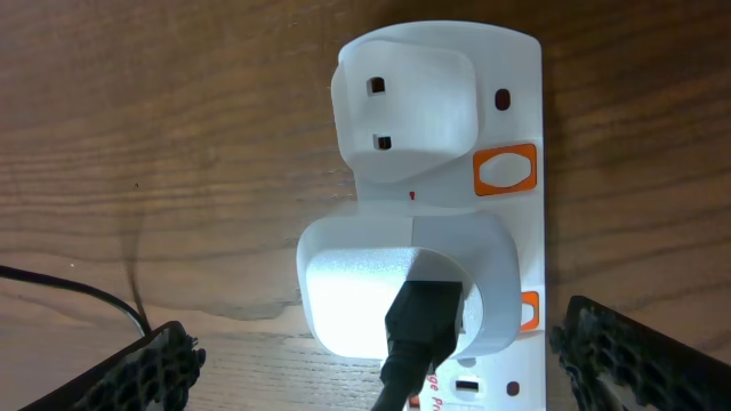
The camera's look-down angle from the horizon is 68 degrees.
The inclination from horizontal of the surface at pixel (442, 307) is 90 degrees.
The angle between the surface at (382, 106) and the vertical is 88 degrees.
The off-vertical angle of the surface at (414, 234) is 30 degrees.
